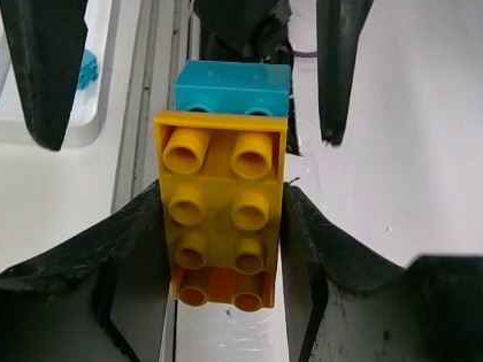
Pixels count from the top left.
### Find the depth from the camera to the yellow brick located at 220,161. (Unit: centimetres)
11.6 centimetres

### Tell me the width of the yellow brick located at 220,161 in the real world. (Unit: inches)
1.2 inches

